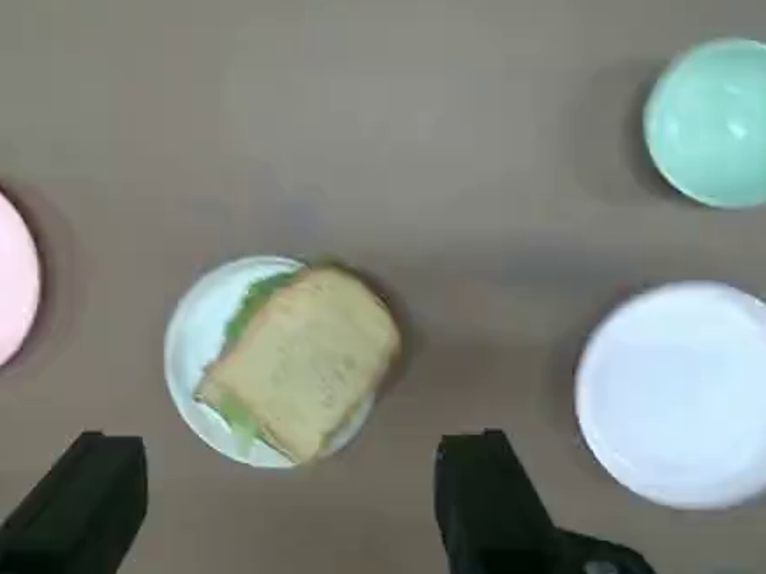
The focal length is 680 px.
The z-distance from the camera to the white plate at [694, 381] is 0.561 metres.
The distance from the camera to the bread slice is 0.536 metres.
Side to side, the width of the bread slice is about 0.136 metres.
